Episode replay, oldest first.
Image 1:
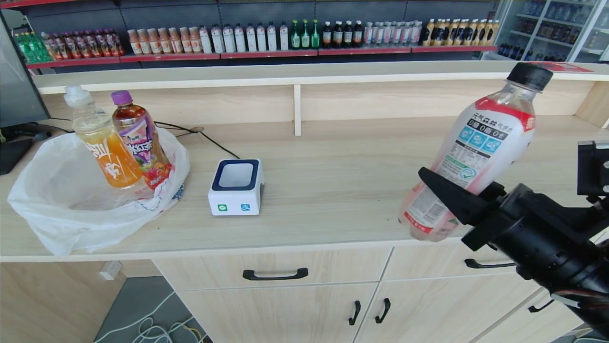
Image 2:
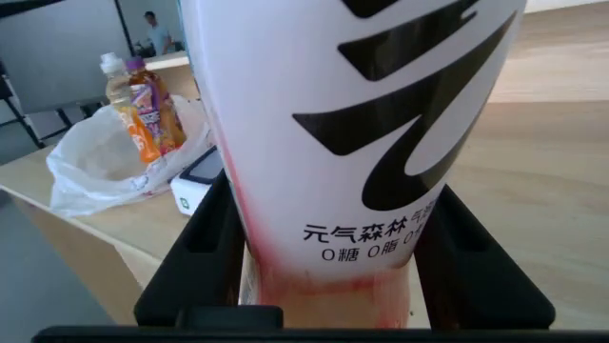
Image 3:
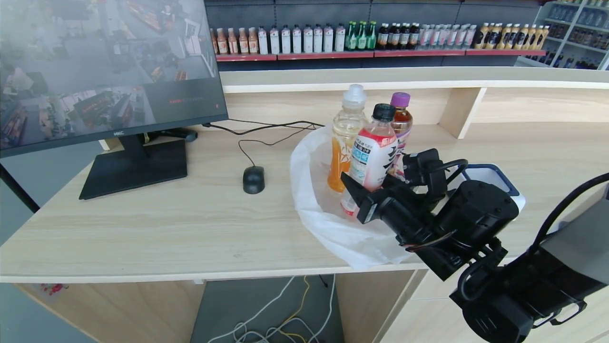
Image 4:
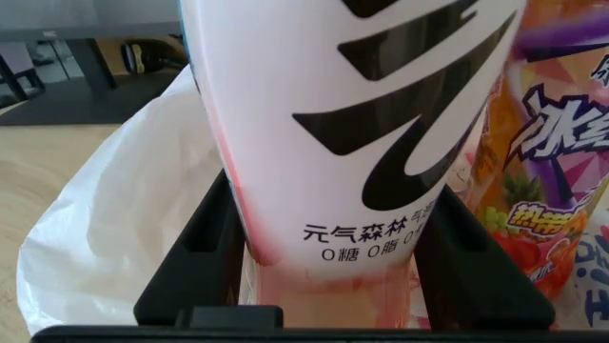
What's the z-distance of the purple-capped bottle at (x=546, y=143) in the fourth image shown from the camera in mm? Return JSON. {"result_mm": 122}
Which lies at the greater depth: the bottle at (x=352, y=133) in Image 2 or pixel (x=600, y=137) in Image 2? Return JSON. {"result": "pixel (x=600, y=137) in Image 2"}
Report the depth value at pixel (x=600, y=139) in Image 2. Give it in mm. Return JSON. {"result_mm": 387}
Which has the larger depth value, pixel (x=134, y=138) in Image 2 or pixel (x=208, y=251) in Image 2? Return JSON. {"result": "pixel (x=134, y=138) in Image 2"}
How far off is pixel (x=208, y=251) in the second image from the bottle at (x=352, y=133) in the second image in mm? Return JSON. {"result_mm": 54}
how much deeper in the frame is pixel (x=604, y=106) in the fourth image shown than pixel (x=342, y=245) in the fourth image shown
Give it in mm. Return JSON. {"result_mm": 31}
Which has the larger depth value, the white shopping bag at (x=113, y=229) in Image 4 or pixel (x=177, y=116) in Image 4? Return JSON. {"result": "pixel (x=177, y=116) in Image 4"}
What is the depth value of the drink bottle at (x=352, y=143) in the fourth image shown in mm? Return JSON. {"result_mm": 55}
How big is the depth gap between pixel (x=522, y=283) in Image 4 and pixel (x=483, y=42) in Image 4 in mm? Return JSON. {"result_mm": 23}
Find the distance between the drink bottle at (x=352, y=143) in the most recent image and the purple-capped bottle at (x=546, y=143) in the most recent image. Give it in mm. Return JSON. {"result_mm": 110}
